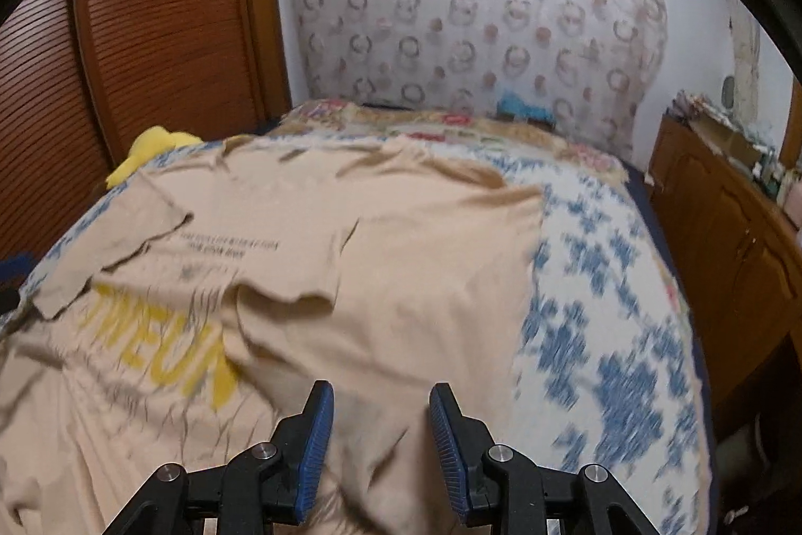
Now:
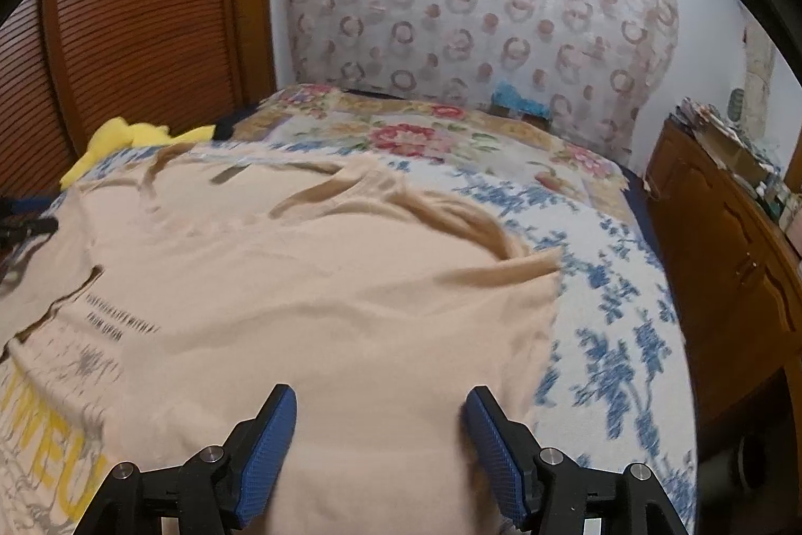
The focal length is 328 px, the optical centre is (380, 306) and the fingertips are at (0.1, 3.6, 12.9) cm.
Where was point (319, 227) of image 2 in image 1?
[375, 182]
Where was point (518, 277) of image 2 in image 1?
[511, 198]
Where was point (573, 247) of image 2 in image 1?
[555, 193]
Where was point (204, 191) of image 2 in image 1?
[274, 166]
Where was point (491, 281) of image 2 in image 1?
[493, 203]
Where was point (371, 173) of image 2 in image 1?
[407, 148]
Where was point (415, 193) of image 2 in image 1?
[441, 159]
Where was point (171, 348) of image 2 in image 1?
[273, 254]
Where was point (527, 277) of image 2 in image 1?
[517, 198]
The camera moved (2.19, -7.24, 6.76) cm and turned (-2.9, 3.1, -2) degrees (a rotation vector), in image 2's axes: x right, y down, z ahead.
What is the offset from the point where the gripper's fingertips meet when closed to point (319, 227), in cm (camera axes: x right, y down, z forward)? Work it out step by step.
In image 1: (375, 182)
Lens distortion: too large to triangulate
Estimated depth ≈ 19.1 cm
Right of the camera = (x - centre x) × depth / focal length = (319 - 380) × 19.1 / 328 = -3.6 cm
Down from the camera = (y - centre y) × depth / focal length = (227 - 306) × 19.1 / 328 = -4.6 cm
Offset = (right, down, depth) - fingertips = (-3.6, -4.6, 19.1) - (0.1, 3.6, 12.9) = (-3.7, -8.2, 6.2) cm
Is that point where the fingertips would close? no
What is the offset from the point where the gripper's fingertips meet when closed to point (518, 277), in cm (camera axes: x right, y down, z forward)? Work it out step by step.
In image 1: (511, 198)
Lens distortion: too large to triangulate
Estimated depth ≈ 15.8 cm
Right of the camera ≈ 7.1 cm
Down from the camera ≈ -1.5 cm
Offset = (right, down, depth) - fingertips = (7.1, -1.5, 15.8) - (0.1, 3.6, 12.9) = (7.0, -5.1, 2.9) cm
Is that point where the fingertips would close? no
